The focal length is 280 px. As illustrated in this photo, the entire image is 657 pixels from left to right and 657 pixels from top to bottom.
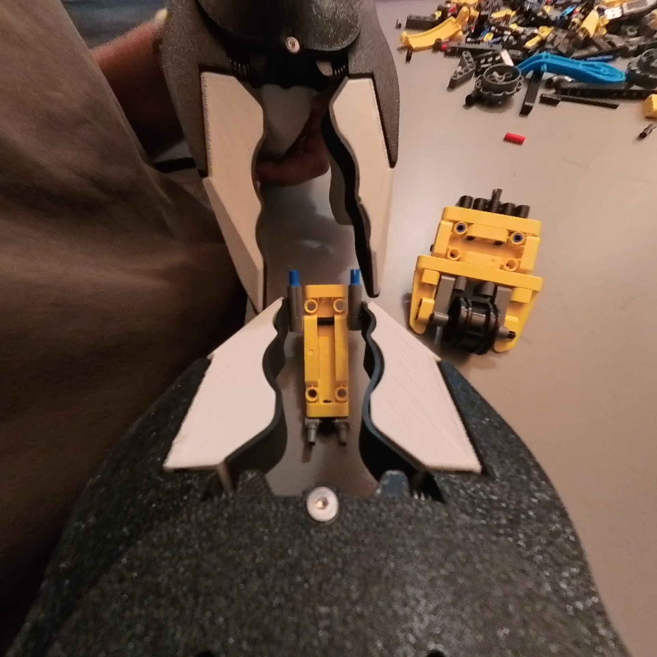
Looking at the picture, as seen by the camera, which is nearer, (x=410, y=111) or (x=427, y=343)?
(x=427, y=343)

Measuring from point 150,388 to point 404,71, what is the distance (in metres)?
0.369

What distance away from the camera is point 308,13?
11.8 cm

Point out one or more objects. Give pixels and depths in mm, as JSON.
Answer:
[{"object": "grey table", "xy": [568, 355], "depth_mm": 165}, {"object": "small yellow brick assembly", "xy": [325, 351], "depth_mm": 151}]

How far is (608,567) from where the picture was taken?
0.127 m

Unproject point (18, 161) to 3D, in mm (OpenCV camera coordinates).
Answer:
(-122, -66, 109)

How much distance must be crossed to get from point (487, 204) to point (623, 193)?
0.459 ft

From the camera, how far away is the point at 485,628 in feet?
0.127

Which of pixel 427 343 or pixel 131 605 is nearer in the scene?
pixel 131 605

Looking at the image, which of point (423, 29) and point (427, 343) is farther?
point (423, 29)

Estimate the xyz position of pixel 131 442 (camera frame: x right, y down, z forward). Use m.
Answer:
(-0.047, 0.028, 0.067)

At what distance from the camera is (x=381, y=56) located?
5.15 inches

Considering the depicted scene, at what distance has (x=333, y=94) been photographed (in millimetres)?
138

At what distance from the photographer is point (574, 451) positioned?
14.5 centimetres

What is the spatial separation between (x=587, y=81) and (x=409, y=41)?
0.580ft

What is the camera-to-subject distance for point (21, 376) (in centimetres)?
9.4

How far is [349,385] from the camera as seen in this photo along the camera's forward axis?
0.163m

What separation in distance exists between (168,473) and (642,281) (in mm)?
278
